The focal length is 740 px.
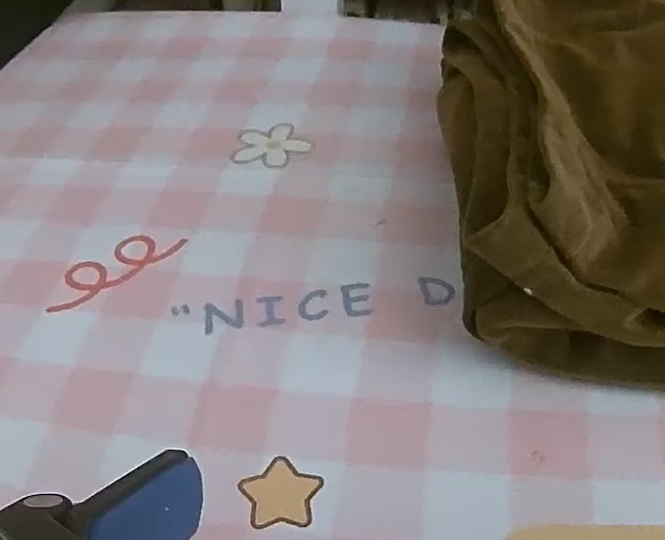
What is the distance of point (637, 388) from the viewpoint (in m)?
0.238

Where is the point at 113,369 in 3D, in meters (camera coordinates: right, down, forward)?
(-0.080, 0.035, 0.257)

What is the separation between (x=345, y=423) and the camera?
23.7 centimetres

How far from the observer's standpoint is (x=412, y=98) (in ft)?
1.250

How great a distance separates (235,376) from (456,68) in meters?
0.158

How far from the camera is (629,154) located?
0.264 m

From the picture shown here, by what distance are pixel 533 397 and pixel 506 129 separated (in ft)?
0.306

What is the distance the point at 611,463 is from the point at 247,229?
6.86 inches

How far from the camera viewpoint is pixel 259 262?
294 mm

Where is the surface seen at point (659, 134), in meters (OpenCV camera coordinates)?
(0.126, -0.054, 0.264)

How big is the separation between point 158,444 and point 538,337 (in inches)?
5.20

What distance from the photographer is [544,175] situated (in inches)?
8.65

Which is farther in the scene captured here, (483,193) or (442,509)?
(483,193)

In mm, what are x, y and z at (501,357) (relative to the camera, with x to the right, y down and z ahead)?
(59, 31, 252)

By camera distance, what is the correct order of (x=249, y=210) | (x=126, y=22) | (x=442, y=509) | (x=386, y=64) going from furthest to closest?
(x=126, y=22) → (x=386, y=64) → (x=249, y=210) → (x=442, y=509)

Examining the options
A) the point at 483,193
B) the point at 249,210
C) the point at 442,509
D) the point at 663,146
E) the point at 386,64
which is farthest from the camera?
the point at 386,64

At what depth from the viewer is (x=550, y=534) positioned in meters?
0.202

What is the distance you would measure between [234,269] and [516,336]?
0.115 metres

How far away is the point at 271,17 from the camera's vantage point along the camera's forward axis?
0.466 m

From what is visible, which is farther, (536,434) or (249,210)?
(249,210)

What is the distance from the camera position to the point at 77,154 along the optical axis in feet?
1.180

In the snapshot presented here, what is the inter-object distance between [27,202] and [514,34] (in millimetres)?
235

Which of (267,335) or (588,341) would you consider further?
(267,335)
